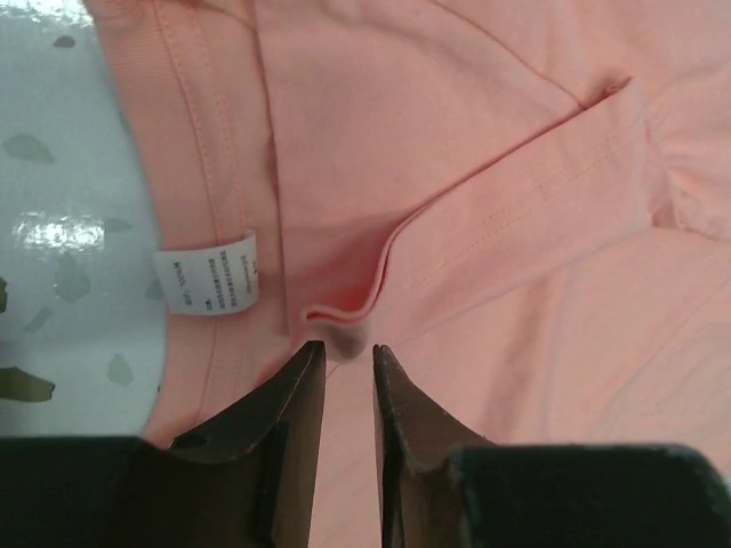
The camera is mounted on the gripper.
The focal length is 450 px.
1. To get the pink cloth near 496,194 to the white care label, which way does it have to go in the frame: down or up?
down
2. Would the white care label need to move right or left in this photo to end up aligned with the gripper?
right
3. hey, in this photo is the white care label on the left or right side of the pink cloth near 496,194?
left
